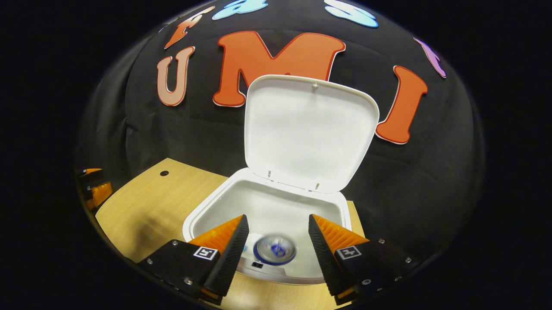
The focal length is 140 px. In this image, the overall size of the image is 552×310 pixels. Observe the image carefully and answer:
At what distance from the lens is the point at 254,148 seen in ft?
0.76

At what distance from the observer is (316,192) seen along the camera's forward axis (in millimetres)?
238

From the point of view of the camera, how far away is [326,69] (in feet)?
0.87

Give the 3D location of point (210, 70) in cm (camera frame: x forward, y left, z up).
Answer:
(31.1, 20.6, 31.0)

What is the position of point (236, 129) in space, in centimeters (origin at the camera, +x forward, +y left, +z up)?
(44.2, 13.6, 11.1)

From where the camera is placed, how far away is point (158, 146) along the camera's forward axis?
64.9 cm

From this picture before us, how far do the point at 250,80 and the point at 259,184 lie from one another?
0.31m

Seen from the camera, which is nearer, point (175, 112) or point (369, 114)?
point (369, 114)

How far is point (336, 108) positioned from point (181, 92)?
53.2cm

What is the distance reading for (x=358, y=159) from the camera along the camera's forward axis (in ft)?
0.60

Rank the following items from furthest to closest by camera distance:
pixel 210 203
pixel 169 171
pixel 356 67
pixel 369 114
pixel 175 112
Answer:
pixel 169 171, pixel 175 112, pixel 356 67, pixel 210 203, pixel 369 114

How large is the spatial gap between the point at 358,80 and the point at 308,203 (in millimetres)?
368

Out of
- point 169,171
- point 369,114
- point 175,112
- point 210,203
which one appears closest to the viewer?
point 369,114

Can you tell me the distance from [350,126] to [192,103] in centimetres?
51.2

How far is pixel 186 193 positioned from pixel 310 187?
1.797 feet

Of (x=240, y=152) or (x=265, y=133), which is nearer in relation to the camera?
(x=265, y=133)

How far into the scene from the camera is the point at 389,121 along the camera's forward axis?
30.5cm

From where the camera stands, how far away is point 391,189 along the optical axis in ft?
1.50

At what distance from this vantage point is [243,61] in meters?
0.28

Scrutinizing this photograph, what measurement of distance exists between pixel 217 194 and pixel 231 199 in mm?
46

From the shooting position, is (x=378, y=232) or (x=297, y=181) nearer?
(x=297, y=181)

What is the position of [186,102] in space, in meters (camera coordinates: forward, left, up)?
(0.406, 0.348, 0.243)

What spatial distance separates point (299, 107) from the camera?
0.580ft
